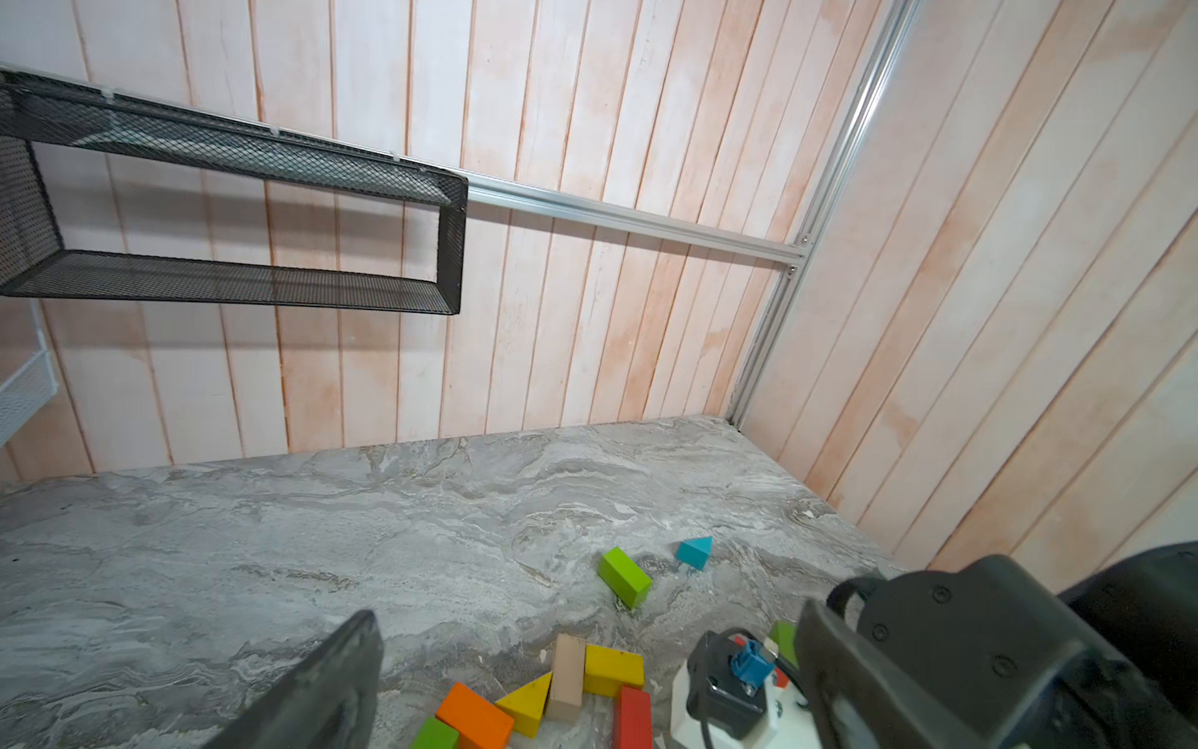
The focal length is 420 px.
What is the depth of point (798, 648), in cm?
9.4
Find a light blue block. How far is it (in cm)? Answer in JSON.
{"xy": [692, 550], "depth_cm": 55.4}
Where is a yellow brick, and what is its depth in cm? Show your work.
Location: (613, 666)
Edges: (585, 667), (644, 679)
Size in pixels = sqrt((644 - 585)**2 + (679 - 667)**2) = 60 px
Real size ~ 5.7 cm
Distance = focal length * real size / size in pixels = 420 * 5.7 / 60 = 39.9 cm
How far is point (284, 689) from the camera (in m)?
0.07
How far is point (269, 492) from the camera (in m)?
0.51
